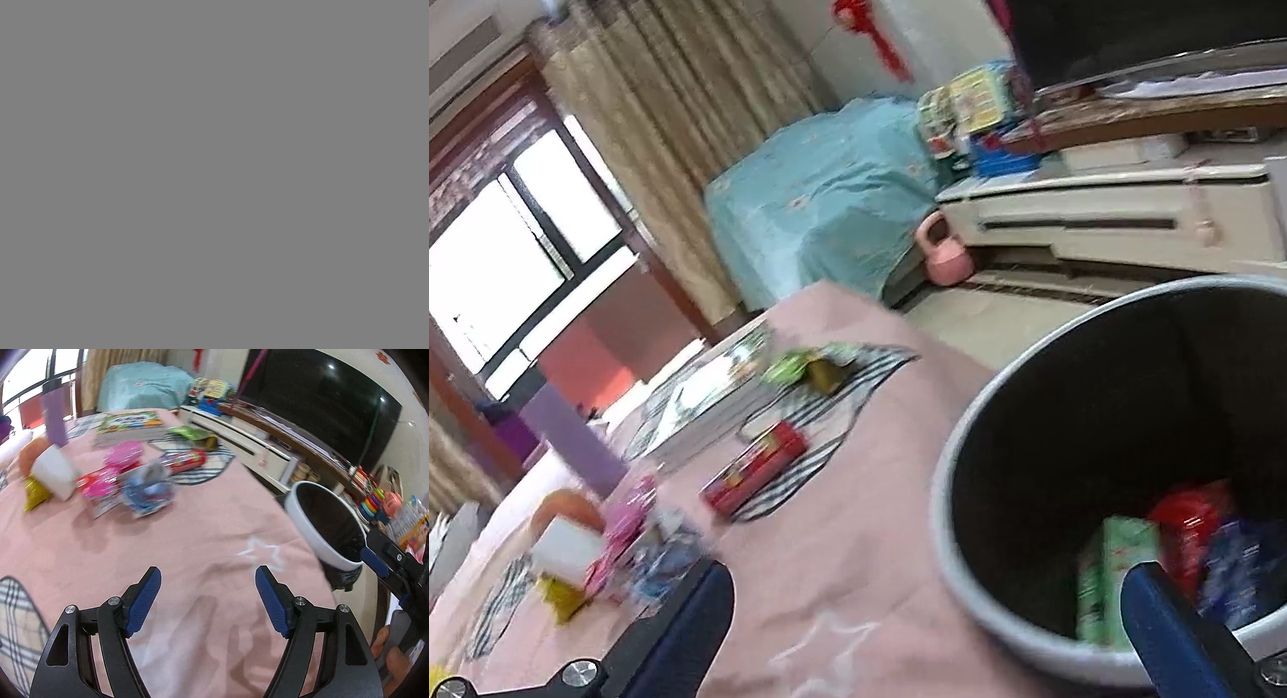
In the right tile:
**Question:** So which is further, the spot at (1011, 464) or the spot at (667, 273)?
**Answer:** spot at (667, 273)

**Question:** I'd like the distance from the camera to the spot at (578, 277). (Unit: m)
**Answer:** 3.61

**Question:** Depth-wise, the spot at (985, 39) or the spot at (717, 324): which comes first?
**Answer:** spot at (985, 39)

